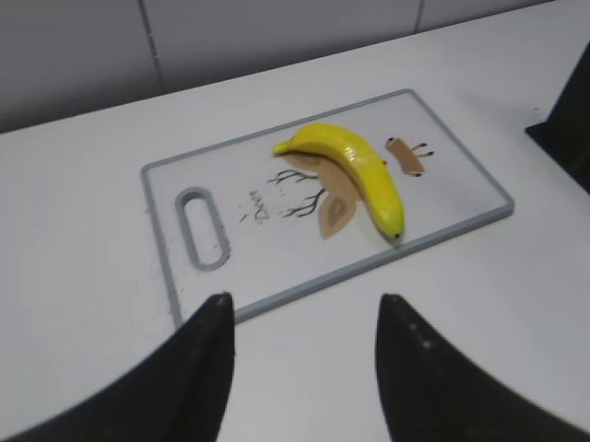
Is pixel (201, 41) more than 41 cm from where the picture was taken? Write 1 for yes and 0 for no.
1

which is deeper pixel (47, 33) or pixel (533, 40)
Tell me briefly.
Of pixel (47, 33) and pixel (533, 40), the one sitting further away is pixel (533, 40).

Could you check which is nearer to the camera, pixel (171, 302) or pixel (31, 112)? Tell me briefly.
Of pixel (171, 302) and pixel (31, 112), the lower depth value goes to pixel (171, 302).

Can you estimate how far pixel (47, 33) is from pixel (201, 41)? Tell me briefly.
From pixel (201, 41) to pixel (47, 33) it is 18.1 cm.

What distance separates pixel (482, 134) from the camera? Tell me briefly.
Looking through the camera, pixel (482, 134) is about 53.2 cm away.

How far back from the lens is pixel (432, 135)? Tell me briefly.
From the lens, pixel (432, 135) is about 53.4 cm away.

